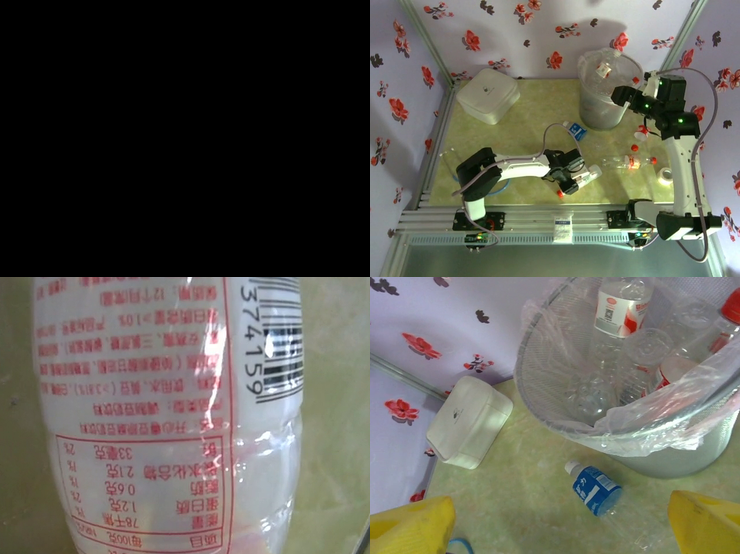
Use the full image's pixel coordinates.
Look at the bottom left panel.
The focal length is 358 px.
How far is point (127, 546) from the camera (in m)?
0.059
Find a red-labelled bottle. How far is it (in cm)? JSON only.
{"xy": [170, 463], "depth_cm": 5.4}
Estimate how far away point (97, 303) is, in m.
0.050
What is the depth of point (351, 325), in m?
0.113
